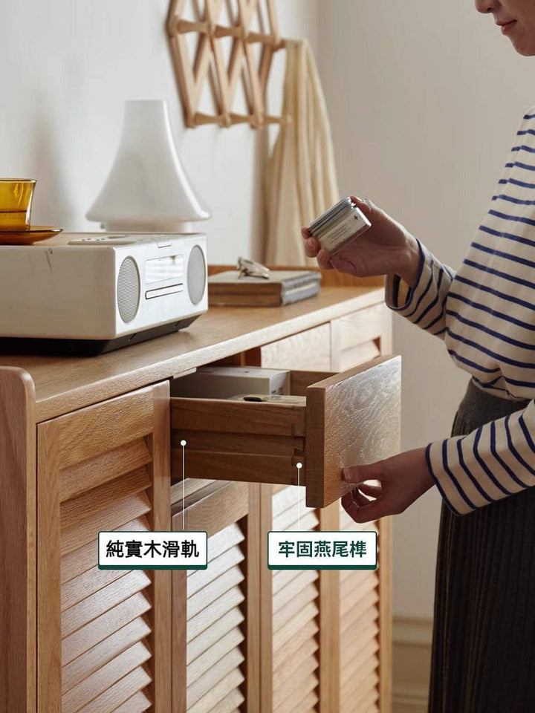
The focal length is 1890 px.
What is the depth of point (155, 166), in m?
3.096
